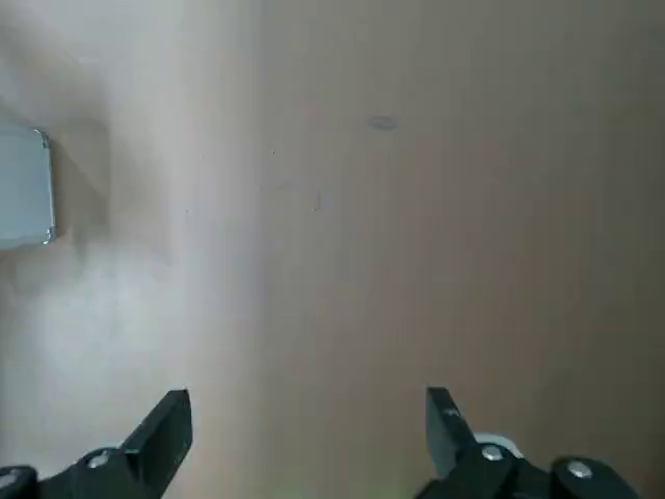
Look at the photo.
Is the spot at (101, 40) nearer than 80 centimeters to the camera or not? -> Yes.
Is the spot at (452, 171) nearer than 30 centimeters to the camera or not? -> No.
Is the spot at (614, 209) nearer than 40 centimeters to the camera or not? -> No.
Is the spot at (256, 150) nearer than 40 centimeters to the camera or not? -> No.
Is the spot at (511, 462) nearer than 7.2 centimeters to the camera or not? -> No.
Is the spot at (142, 124) nearer than 100 centimeters to the camera or not? -> Yes.
depth of the spot at (121, 344)
Answer in centimetres. -> 62.5 centimeters.
Q: distance between the spot at (101, 40) and the spot at (614, 209) (centimetres)? -> 78.2 centimeters.
